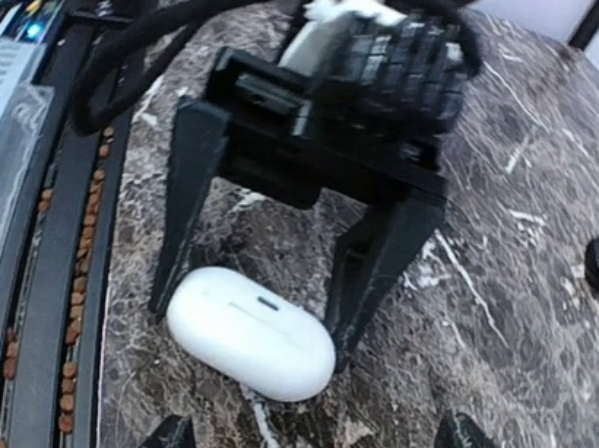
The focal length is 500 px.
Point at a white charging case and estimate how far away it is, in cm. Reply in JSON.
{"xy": [238, 327], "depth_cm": 16.7}
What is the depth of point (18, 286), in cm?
22.4
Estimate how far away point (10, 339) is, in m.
0.206
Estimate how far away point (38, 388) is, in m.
0.193
